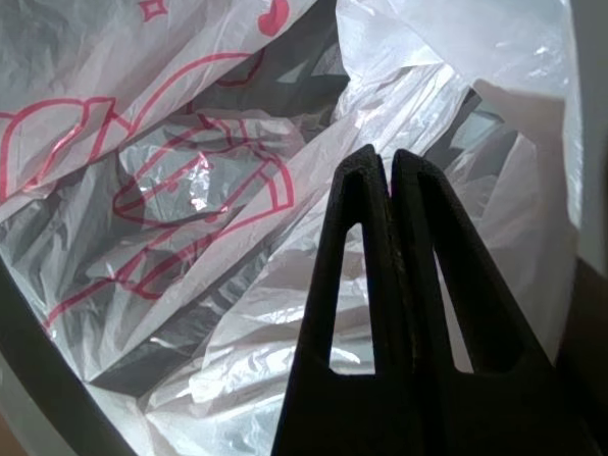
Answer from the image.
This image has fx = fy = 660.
larger camera distance the spot at pixel [77, 393] or the spot at pixel [305, 145]	spot at pixel [305, 145]
the spot at pixel [140, 286] depth (from camera) (centimetres)	23
the spot at pixel [83, 303] range from camera (centimetres)	22
